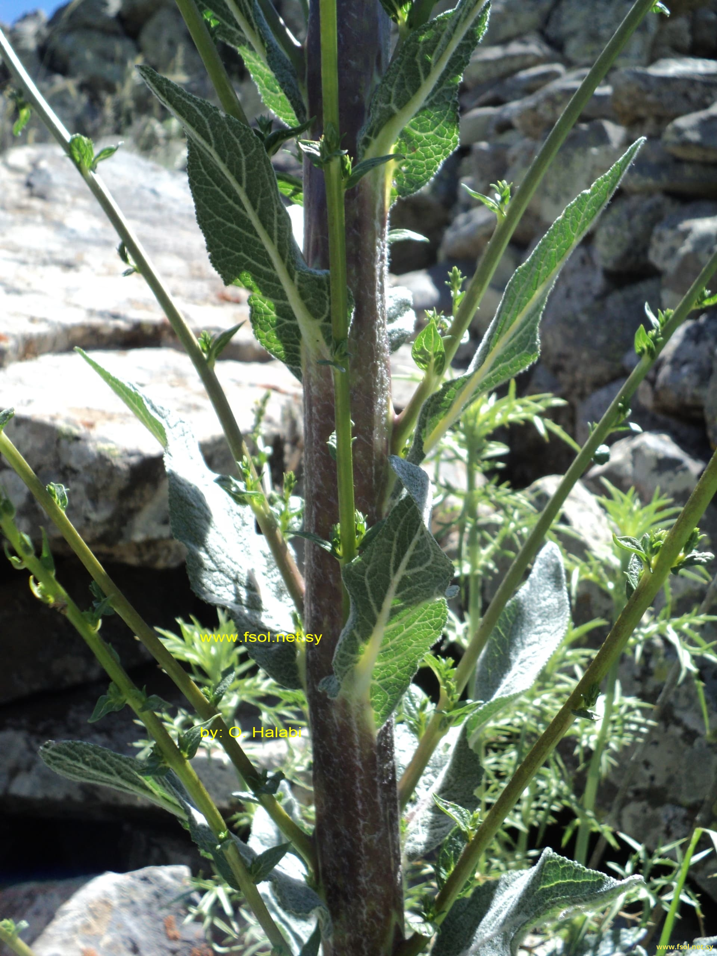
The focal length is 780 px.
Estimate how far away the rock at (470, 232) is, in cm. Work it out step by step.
Edge pixels: (483, 205), (452, 258)
Real size ≈ 28.5 cm
Apparent size = sqrt((483 - 452)^2 + (258 - 205)^2) = 61 px
Depth = focal length * real size / apparent size = 780 * 28.5 / 61 = 364.4 cm
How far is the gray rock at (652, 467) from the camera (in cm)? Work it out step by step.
Edge pixels: (589, 470), (691, 493)
Real size ≈ 25.1 cm
Apparent size = sqrt((691 - 589)^2 + (493 - 470)^2) = 105 px
Depth = focal length * real size / apparent size = 780 * 25.1 / 105 = 186.5 cm
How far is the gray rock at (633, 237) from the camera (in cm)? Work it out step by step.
Edge pixels: (597, 264), (676, 203)
Real size ≈ 35.9 cm
Apparent size = sqrt((676 - 597)^2 + (264 - 203)^2) = 100 px
Depth = focal length * real size / apparent size = 780 * 35.9 / 100 = 280.0 cm
